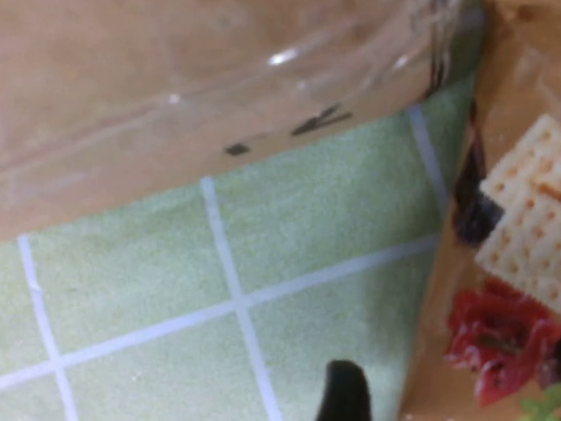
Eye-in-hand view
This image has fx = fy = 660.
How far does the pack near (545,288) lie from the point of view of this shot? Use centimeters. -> Roughly 12.5 centimeters from the viewpoint.
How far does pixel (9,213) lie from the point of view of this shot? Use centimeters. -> Roughly 16.1 centimeters from the viewpoint.
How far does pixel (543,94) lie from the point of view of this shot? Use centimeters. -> Roughly 13.1 centimeters from the viewpoint.
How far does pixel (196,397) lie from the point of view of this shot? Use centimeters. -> Roughly 14.8 centimeters from the viewpoint.
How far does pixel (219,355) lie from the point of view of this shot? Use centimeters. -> Roughly 14.9 centimeters from the viewpoint.
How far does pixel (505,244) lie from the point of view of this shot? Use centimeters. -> Roughly 12.8 centimeters from the viewpoint.
